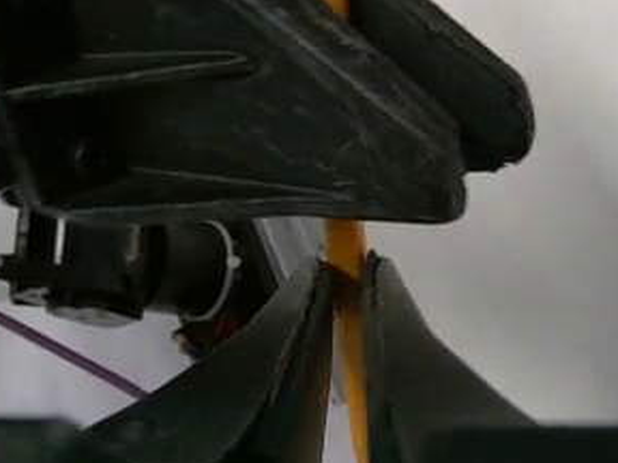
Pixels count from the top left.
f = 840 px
Q: Pixel (39,316) or pixel (312,7): which one is nearer the camera?
A: Pixel (312,7)
Q: Would you say pixel (16,69) lies more than 2.3 inches from where the camera is? Reply YES or NO.
A: YES
Q: Please give distance of pixel (13,243) from pixel (312,7). Roughly is fine.
A: 15 inches
Q: Compared with pixel (402,412), is pixel (13,243) closer to the camera? Reply YES or NO.
A: NO
Q: Along the viewing direction, how far away is pixel (196,303)? Roughly is fine.
A: 21 inches
Q: Depth to pixel (295,279), please. Roughly is fine.
A: 5 inches
Q: From pixel (16,69), how far is pixel (39,316)? Roughly is fine.
A: 27 inches
